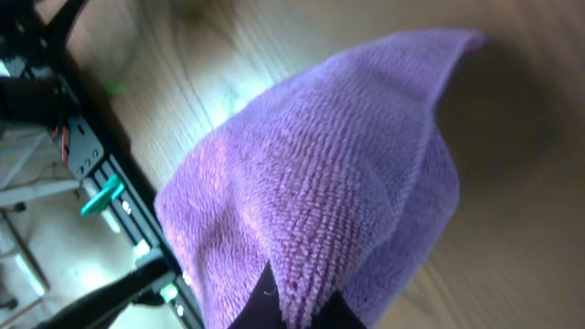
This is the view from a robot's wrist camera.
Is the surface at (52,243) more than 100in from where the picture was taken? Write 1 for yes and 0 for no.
0
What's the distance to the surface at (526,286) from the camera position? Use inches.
9.9in
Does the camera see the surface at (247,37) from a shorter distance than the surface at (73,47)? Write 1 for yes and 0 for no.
1
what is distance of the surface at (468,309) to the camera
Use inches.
10.7in
